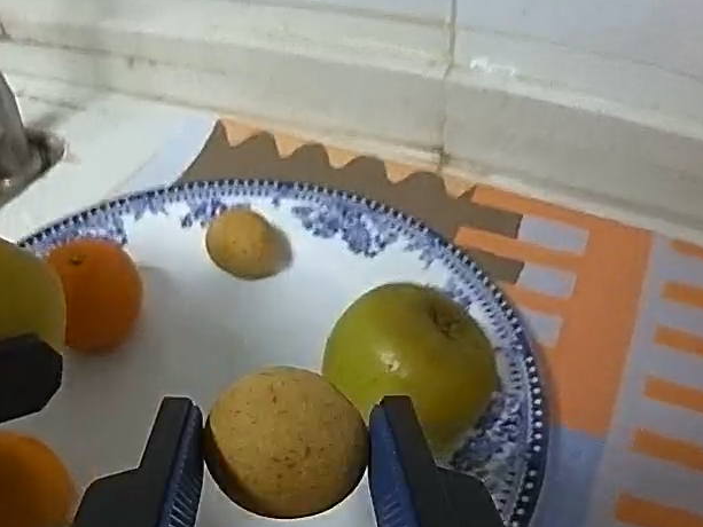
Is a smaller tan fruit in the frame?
Yes.

